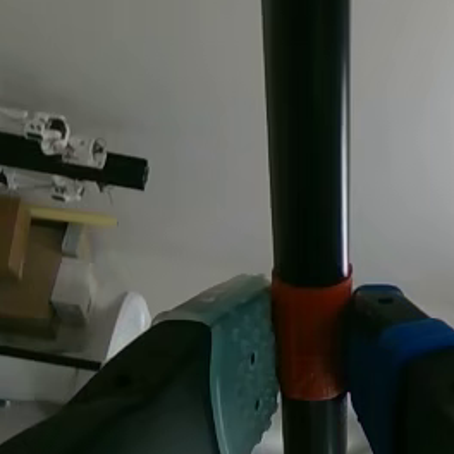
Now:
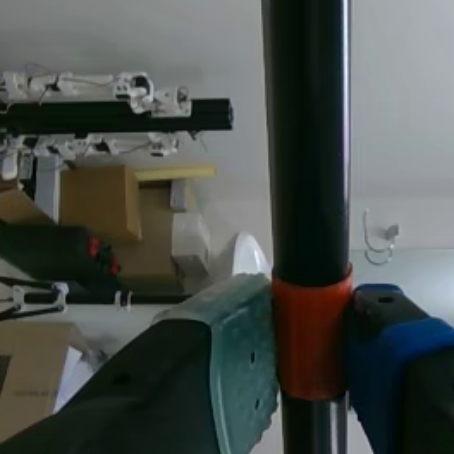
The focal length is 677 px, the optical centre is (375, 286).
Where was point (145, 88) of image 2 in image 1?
[60, 132]
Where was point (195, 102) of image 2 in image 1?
[110, 156]
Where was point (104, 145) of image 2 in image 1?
[2, 177]
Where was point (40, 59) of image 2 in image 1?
out of view
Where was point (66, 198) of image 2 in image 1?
out of view
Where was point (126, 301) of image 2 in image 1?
out of view
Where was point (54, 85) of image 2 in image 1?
out of view
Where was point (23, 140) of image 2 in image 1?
out of view
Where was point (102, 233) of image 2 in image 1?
out of view
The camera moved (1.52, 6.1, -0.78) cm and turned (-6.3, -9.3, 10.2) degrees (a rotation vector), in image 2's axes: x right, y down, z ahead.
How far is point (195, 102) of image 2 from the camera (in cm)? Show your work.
In image 1: (110, 156)
Lens distortion: small
With the camera's turn undone = (110, 156) rotated by (6.3, 9.3, -10.2) degrees = (201, 125)
Disparity in y = 125 - 102 = 23 px
Pixels from centre = 125 - 286 = -161 px
Depth = (focal length * move down - pixels from centre * move ahead) / disparity = (677 * 6.1 - (-161) * (-0.78)) / 23 = (4129.7 - 125.58) / 23 = 4004.12 / 23 = 174.1 cm
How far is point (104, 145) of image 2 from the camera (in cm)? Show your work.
In image 1: (2, 177)
Lens distortion: too large to triangulate
Estimated depth: about 187.7 cm
